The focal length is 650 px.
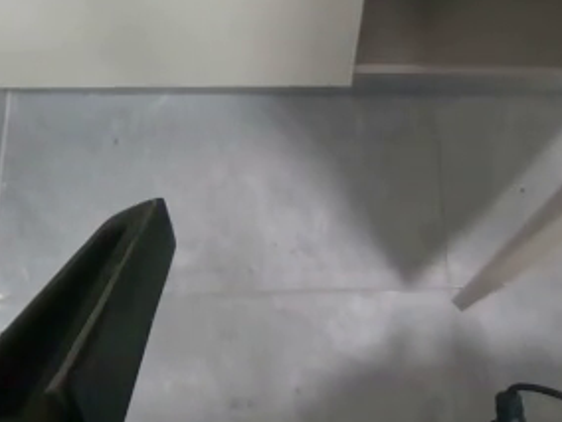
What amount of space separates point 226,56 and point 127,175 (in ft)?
0.74

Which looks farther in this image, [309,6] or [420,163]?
[420,163]

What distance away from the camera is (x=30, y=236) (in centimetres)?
82.8

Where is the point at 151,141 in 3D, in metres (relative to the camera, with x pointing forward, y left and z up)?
(0.863, 0.163, 0.088)

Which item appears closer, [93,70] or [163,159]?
[93,70]

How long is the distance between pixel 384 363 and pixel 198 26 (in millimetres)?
438

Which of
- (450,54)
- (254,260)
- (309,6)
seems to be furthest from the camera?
(254,260)

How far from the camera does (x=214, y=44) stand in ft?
2.27

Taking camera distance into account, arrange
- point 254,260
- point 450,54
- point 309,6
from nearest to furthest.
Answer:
point 309,6
point 450,54
point 254,260

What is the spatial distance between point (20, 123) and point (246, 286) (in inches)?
13.70

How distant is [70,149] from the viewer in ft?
2.82

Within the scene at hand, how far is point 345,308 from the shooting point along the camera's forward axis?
801 millimetres

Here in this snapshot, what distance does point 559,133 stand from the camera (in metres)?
0.86

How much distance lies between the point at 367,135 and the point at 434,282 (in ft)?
0.70

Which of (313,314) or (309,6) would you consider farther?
(313,314)

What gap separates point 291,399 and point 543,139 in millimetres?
481

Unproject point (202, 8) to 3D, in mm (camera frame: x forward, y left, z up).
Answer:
(639, 72, 191)

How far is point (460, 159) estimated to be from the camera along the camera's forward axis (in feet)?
2.80

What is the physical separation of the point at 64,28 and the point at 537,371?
0.66 m

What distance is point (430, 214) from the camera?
32.89 inches

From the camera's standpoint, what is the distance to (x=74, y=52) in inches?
27.83

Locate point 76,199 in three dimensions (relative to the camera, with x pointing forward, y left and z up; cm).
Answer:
(84.2, 25.0, 1.4)

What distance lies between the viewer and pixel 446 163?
85.2cm
